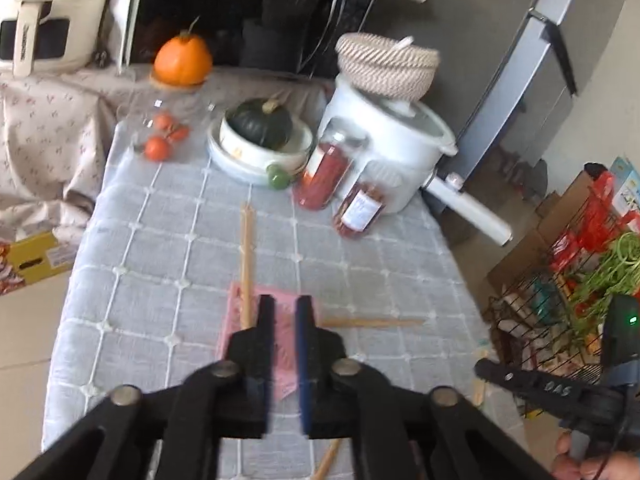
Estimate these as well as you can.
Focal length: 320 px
[request] need width of the dark green squash
Answer in mm. Reply in plain English.
[reply] The dark green squash: about 96 millimeters.
